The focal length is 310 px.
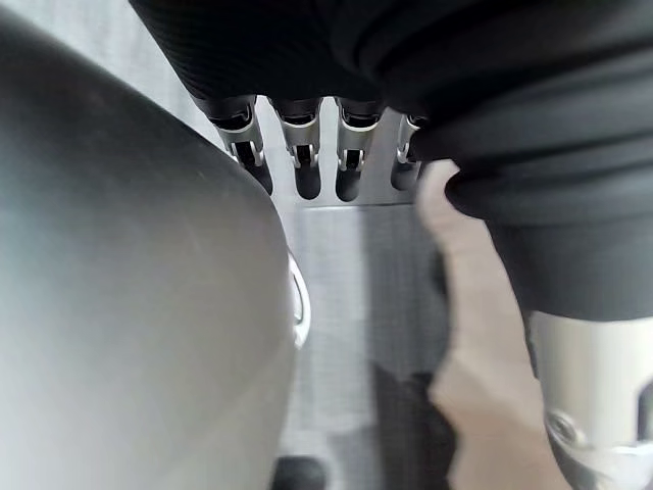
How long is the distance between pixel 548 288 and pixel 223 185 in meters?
0.093

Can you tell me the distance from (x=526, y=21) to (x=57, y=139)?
87 mm

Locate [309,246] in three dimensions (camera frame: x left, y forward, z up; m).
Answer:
(0.044, 0.532, 0.014)

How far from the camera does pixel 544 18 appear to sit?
0.134ft

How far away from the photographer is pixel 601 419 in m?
0.070

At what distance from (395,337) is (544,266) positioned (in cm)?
49.9

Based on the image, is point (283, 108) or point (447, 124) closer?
point (447, 124)

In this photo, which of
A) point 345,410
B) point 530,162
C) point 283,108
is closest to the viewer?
point 530,162

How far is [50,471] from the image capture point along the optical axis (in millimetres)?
54

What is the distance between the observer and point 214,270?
8.9 cm

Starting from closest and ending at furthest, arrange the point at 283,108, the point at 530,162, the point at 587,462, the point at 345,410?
the point at 530,162 → the point at 587,462 → the point at 283,108 → the point at 345,410

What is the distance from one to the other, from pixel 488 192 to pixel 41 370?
0.088m

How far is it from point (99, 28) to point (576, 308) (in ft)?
2.544

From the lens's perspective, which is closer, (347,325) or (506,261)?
(506,261)

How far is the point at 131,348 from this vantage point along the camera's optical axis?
0.066 meters

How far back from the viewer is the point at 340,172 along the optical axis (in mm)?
171

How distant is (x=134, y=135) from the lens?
7.8 centimetres

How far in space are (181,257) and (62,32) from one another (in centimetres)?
73.6

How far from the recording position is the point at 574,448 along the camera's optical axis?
0.076 metres

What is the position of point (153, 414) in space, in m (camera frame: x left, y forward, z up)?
(0.041, 0.070, -0.036)

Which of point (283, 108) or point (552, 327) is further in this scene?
point (283, 108)

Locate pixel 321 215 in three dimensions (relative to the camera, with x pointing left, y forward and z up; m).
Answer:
(0.023, 0.540, 0.068)

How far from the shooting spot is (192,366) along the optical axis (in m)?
0.080
